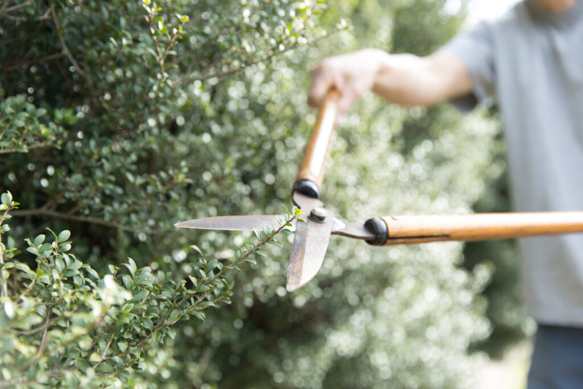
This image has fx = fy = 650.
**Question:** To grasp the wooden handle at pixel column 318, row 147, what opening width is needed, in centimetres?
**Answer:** ~3.5 centimeters.

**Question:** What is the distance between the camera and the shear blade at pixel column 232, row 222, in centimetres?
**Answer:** ~92.3 centimeters.

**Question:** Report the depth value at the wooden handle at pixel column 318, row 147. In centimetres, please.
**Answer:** ~110.5 centimeters.

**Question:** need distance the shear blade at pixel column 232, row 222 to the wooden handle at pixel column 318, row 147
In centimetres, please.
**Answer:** ~25.4 centimeters.

